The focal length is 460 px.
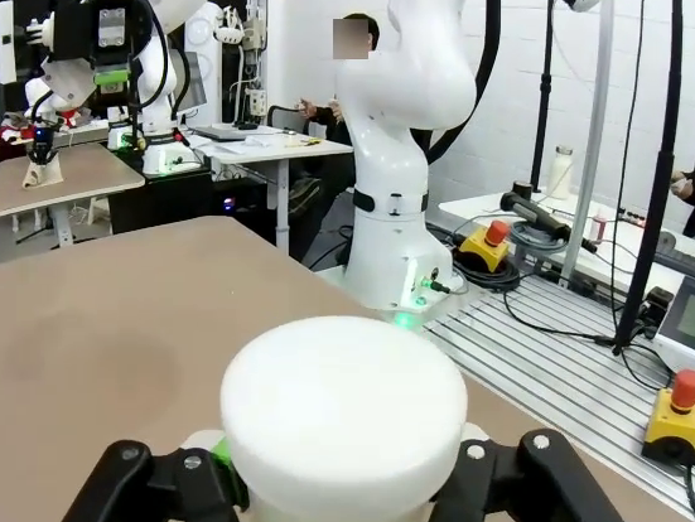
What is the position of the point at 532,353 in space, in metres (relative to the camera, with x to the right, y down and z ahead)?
(0.274, 0.135, 0.628)

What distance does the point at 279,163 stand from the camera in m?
1.81

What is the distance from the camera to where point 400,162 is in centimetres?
64.8

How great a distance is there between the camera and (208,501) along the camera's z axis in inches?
3.46

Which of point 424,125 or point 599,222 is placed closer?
point 424,125

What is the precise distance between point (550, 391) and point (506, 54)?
2.30 m

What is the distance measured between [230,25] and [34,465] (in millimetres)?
2709

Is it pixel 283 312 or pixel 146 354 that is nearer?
pixel 146 354

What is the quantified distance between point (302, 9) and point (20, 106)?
8.598 feet

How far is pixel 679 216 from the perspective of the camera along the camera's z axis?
5.701 feet

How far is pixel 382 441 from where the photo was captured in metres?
0.08

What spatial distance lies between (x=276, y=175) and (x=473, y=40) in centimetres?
156.0

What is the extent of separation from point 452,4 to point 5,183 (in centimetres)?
170.2

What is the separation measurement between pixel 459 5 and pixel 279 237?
1.49m

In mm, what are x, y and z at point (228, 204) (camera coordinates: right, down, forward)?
(-675, -322, 2535)

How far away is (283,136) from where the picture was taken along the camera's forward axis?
6.897 ft

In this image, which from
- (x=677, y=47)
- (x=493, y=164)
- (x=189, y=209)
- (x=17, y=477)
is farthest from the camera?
(x=493, y=164)

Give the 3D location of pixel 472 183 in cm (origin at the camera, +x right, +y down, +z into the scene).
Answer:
(76.7, -47.8, 271.4)

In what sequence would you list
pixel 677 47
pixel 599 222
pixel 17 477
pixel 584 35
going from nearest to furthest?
1. pixel 17 477
2. pixel 677 47
3. pixel 599 222
4. pixel 584 35

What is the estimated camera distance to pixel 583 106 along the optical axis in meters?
1.99

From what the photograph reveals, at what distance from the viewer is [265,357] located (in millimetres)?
102

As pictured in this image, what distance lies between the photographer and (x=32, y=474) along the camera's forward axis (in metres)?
0.23

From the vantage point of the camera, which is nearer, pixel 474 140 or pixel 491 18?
pixel 491 18
